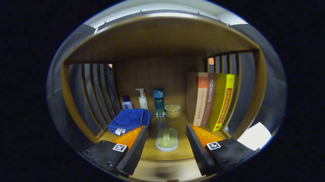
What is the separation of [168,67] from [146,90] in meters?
0.211

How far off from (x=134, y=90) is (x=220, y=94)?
1.563 ft

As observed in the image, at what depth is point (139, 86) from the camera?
1.643ft

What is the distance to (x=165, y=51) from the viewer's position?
325 millimetres

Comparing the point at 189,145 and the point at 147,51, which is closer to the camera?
the point at 189,145

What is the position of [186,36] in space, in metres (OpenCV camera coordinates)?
(0.059, -0.186, 0.168)

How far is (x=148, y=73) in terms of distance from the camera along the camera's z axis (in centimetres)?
47.8

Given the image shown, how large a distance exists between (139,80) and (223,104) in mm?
463

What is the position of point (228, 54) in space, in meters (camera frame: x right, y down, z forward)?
(0.268, -0.194, 0.226)

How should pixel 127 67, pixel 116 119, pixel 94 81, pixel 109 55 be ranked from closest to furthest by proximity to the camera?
pixel 109 55 < pixel 94 81 < pixel 116 119 < pixel 127 67

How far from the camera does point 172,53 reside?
1.186ft

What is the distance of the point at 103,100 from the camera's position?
1.130ft

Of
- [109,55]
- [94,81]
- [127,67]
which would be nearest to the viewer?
[109,55]

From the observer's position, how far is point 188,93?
45.0cm

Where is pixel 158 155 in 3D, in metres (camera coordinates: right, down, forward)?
(-0.021, 0.248, 0.216)

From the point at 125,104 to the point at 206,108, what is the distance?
456 millimetres

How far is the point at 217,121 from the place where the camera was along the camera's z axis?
283mm

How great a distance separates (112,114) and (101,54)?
14.83 inches

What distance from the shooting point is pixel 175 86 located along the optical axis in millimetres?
505

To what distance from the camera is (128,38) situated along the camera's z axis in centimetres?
15.9

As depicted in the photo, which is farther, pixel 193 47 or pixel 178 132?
pixel 178 132

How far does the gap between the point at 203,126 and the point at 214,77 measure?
0.909ft

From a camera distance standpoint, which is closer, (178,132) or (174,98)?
(178,132)
